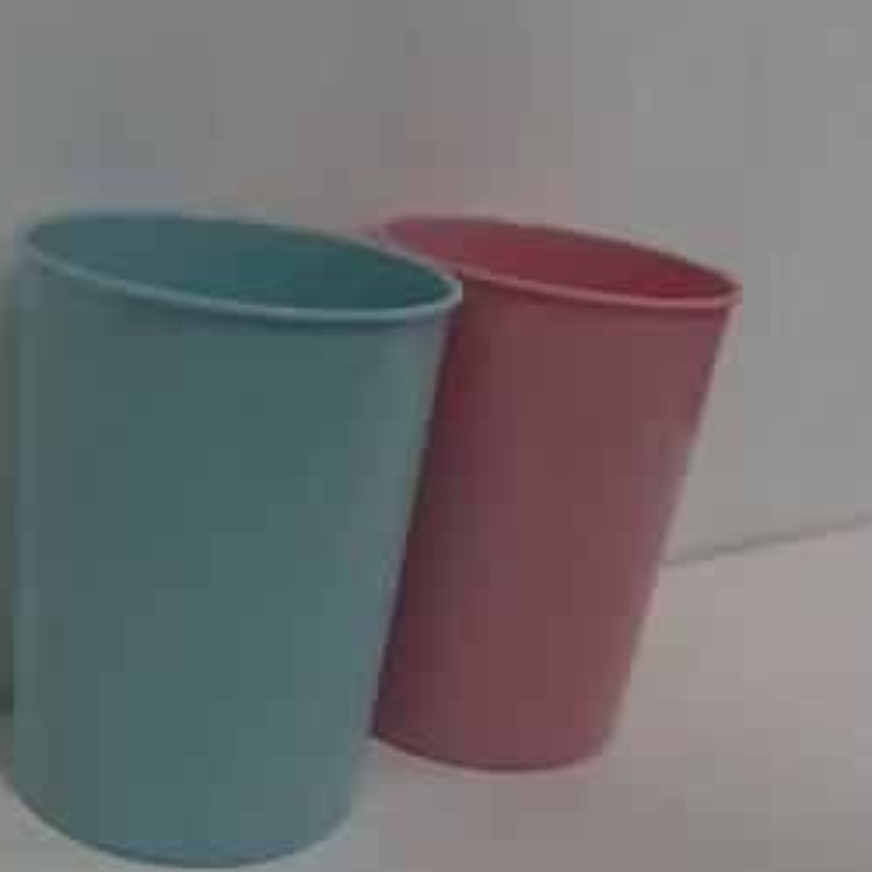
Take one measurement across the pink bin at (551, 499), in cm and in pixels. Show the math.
Actual size ≈ 26.5 cm
Edge pixels: (534, 769), (561, 230)
Size in the image = √((561 − 534)² + (769 − 230)²) = 540 px
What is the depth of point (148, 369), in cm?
45.4
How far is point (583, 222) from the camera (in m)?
0.720
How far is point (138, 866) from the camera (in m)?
0.539
